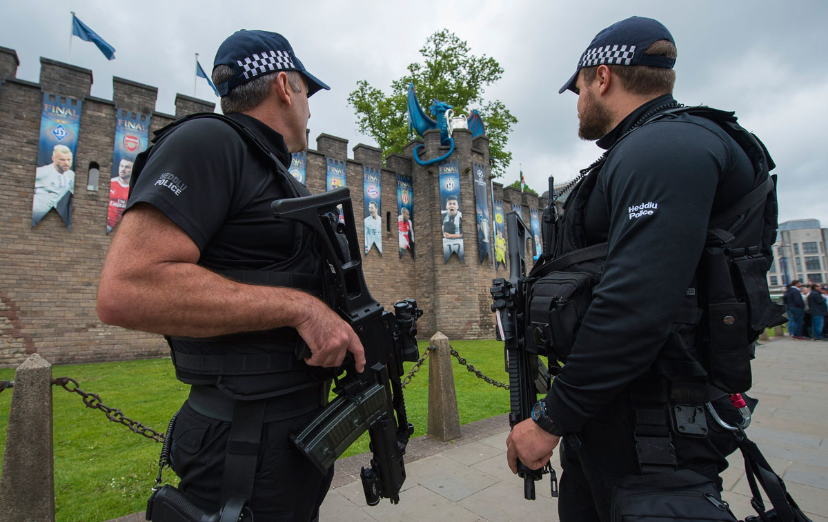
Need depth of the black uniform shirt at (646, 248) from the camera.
That's 31.5 inches.

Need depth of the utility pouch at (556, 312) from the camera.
That's 35.8 inches.

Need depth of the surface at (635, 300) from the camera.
That's 31.2 inches.

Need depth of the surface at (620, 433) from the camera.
That's 34.6 inches.

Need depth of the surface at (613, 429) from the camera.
That's 35.1 inches.

